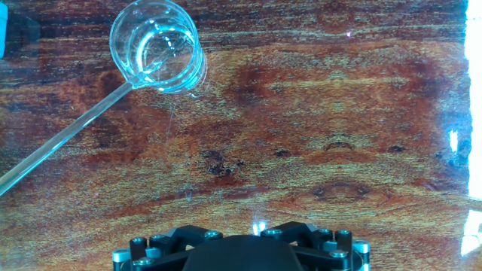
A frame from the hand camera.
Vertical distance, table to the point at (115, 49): 10.9 centimetres
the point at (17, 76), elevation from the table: 0.0 centimetres
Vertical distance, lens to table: 44.8 centimetres
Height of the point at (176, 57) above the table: 1.6 centimetres
